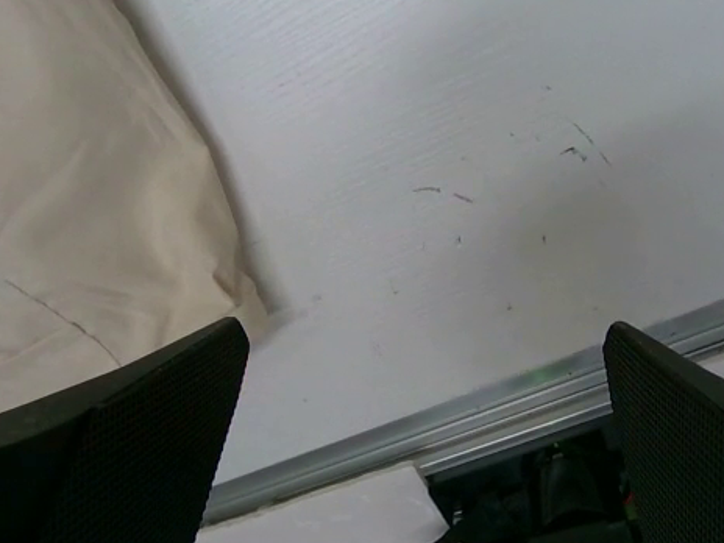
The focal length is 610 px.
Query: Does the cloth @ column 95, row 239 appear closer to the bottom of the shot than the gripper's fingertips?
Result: no
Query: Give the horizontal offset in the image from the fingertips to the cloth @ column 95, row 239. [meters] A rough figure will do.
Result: 0.20 m to the left
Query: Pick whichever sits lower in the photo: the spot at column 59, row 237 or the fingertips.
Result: the fingertips
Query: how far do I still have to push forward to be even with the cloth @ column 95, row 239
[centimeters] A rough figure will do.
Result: 15 cm
